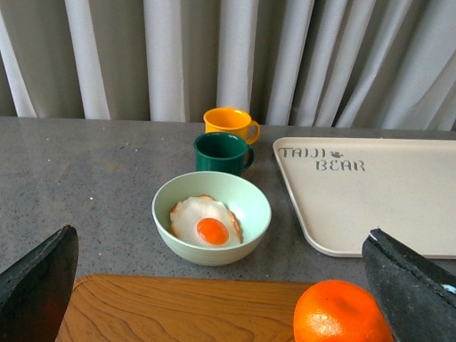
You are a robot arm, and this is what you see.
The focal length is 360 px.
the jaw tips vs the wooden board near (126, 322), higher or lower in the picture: higher
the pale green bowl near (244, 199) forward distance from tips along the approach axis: 28 centimeters
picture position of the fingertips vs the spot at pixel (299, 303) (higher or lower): higher
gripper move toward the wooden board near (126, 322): 6 centimeters to the left; 21 centimeters down; 13 centimeters forward
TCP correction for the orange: 11 centimeters to the right; 17 centimeters down
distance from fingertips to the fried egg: 31 centimeters
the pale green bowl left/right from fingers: 6 centimeters to the right
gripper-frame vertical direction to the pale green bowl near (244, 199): down
